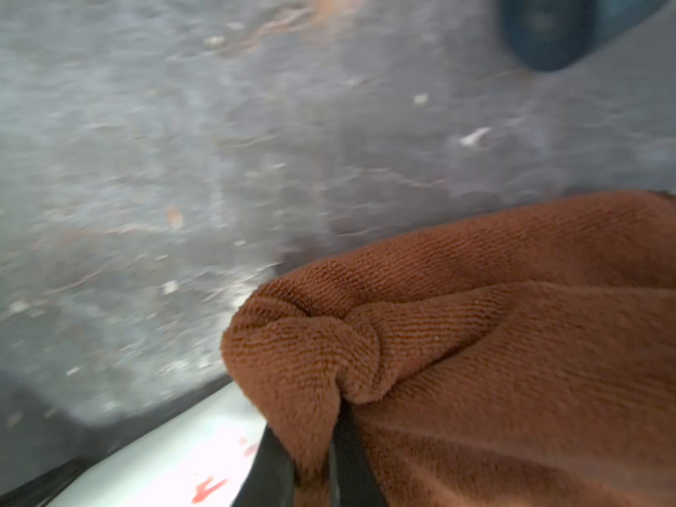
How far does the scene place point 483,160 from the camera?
0.306ft

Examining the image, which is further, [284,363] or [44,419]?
[44,419]

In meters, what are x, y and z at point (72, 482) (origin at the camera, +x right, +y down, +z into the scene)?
(-0.111, 0.090, 0.109)

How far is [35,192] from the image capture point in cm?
8.9

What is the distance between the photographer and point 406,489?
9.2cm

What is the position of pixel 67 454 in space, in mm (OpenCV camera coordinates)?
(-122, 85, 117)

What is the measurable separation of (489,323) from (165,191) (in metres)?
0.112

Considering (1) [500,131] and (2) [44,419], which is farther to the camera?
(2) [44,419]

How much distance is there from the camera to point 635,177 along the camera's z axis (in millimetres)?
97

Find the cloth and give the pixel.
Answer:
[523,328]

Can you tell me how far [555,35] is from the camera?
0.070 metres

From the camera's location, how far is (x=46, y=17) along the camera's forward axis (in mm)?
77

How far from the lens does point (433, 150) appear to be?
0.092m

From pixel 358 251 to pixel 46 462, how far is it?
169 mm

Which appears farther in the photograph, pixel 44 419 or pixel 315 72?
pixel 44 419

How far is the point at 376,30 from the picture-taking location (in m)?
0.083

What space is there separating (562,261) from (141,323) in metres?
0.149

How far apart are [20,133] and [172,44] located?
0.200ft
